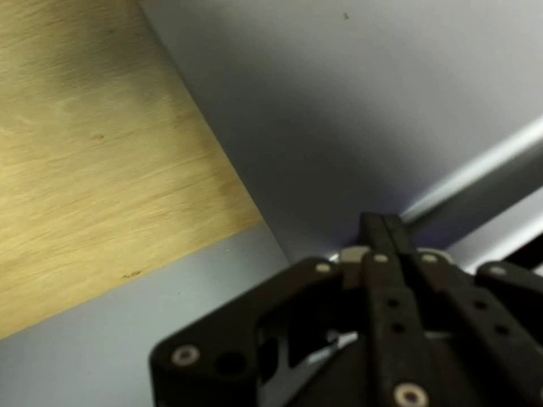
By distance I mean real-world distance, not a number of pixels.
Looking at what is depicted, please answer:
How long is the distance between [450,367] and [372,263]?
43 millimetres

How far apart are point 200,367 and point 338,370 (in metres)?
0.028

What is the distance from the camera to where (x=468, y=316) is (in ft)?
0.298

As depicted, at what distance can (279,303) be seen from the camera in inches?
4.07

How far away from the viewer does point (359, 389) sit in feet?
0.260

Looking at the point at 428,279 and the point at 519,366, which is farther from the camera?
the point at 428,279

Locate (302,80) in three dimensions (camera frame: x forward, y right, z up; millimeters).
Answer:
(176, 13, 52)

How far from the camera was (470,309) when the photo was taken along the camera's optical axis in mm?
93

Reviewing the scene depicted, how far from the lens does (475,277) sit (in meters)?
0.119

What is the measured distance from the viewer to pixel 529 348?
0.079 metres

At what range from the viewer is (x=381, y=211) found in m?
0.181

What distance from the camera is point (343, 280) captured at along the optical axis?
0.398ft

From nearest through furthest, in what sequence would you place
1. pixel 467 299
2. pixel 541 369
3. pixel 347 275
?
pixel 541 369, pixel 467 299, pixel 347 275

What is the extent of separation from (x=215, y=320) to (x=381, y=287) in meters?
0.042

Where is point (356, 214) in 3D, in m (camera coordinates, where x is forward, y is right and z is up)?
(0.183, 0.038, -0.005)

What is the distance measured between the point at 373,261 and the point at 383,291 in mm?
24

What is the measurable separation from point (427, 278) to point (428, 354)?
0.041 m

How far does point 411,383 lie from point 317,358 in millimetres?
51

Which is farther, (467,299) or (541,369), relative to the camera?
(467,299)

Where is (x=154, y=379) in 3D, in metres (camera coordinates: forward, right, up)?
(0.082, -0.023, -0.034)

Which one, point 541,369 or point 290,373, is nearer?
point 541,369

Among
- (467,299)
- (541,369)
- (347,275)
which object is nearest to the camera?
(541,369)

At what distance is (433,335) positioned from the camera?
9.6cm
